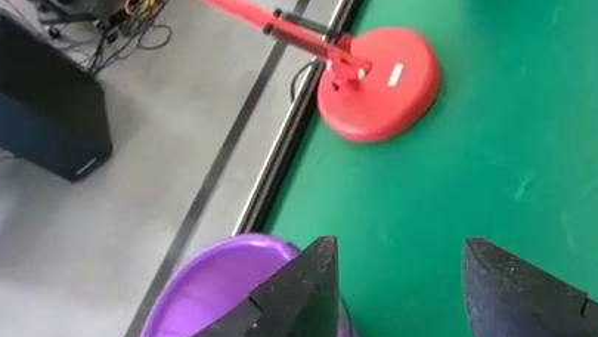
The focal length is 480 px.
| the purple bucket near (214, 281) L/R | left |
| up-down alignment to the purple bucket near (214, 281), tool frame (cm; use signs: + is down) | +16.7 |
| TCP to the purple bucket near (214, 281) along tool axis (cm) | 25.1 |
